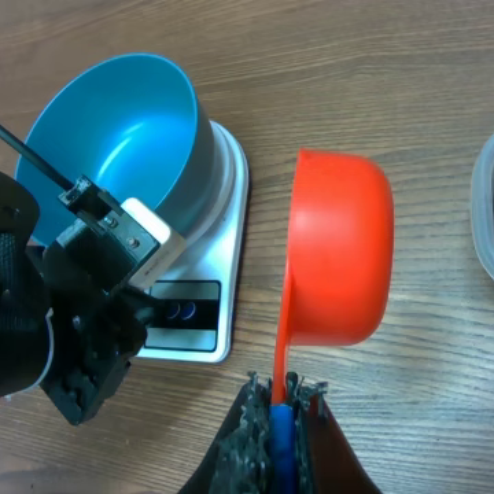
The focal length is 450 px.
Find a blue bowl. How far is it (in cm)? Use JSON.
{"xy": [121, 131], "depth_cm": 39.9}
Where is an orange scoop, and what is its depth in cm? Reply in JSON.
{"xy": [340, 228], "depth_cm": 10.1}
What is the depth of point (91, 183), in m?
0.242
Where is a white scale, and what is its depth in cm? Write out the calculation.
Position in the image: (191, 330)
Endpoints: (182, 359), (225, 129)
Apparent size = √((225 − 182)² + (359 − 129)²) = 234 px
Physical size ≈ 19.9 cm
Distance = focal length × physical size ÷ apparent size = 450 × 19.9 ÷ 234 = 38.3 cm
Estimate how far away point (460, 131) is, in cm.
35.1
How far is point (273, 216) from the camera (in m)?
0.382
